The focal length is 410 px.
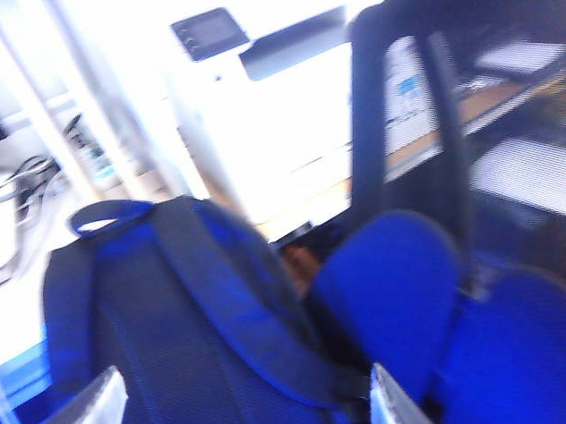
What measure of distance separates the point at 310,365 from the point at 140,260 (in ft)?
0.864

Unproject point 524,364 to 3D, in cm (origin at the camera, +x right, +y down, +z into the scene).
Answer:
(19.2, 12.1, 32.2)

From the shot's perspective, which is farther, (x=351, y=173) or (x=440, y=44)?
(x=351, y=173)

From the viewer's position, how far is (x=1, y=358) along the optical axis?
55.9 cm

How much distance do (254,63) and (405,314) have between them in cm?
42.6

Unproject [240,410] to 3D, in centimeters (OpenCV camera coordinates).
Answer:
(-5.3, 24.6, 50.9)

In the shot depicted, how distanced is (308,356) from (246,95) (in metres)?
0.379

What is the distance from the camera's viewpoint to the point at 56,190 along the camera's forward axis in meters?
0.917

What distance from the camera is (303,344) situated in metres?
0.510

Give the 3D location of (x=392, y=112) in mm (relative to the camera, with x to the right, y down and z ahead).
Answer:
(144, -131, 534)

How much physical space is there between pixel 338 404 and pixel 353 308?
0.121 meters

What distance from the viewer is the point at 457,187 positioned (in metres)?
0.492

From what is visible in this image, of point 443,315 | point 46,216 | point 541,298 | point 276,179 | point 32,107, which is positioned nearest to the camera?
point 541,298

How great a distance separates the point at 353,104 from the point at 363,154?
0.069 metres

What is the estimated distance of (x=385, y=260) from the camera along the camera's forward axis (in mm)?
450

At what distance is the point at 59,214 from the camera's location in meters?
0.831

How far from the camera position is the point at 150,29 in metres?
0.556

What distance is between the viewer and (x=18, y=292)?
0.661 metres

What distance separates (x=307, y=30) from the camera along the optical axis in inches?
26.15

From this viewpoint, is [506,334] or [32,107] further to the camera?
[32,107]

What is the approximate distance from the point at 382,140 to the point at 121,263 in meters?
0.389

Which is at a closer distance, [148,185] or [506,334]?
[506,334]

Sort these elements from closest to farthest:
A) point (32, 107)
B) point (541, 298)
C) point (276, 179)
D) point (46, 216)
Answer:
point (541, 298), point (32, 107), point (276, 179), point (46, 216)
